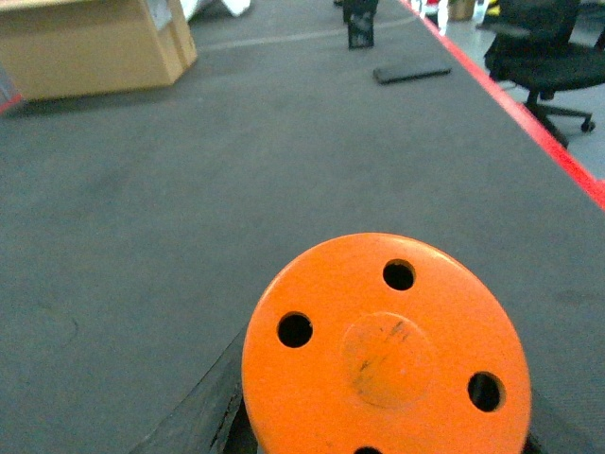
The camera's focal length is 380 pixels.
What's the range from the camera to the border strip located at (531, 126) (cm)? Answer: 66.1
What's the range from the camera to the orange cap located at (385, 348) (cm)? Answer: 6.4
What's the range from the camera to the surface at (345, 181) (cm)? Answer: 59.3
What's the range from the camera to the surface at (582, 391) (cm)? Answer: 31.5
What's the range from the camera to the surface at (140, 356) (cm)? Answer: 39.0
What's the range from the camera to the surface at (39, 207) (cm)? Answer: 64.5
